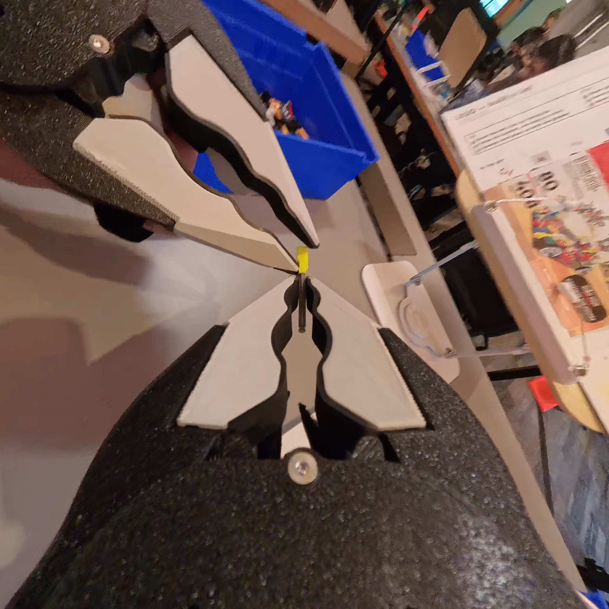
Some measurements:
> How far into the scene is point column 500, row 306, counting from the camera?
Close to 46.7 inches.
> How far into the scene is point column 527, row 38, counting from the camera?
Close to 136.9 inches.
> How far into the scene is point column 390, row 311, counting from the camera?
Close to 16.1 inches.
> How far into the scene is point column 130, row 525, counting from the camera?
Close to 1.7 inches.
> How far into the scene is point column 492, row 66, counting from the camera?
Close to 104.0 inches.
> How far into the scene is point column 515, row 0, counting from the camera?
Close to 187.4 inches.
